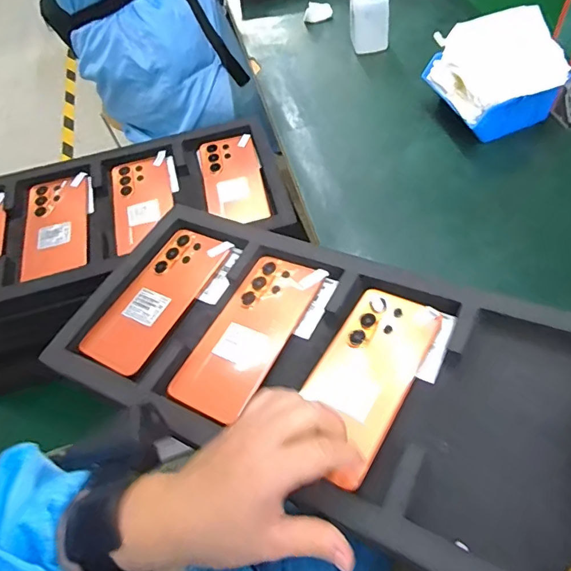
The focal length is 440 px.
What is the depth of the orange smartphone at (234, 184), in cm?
60.4
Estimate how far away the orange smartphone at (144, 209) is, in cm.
59.2
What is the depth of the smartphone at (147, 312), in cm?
46.4
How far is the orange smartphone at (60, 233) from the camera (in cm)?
57.8
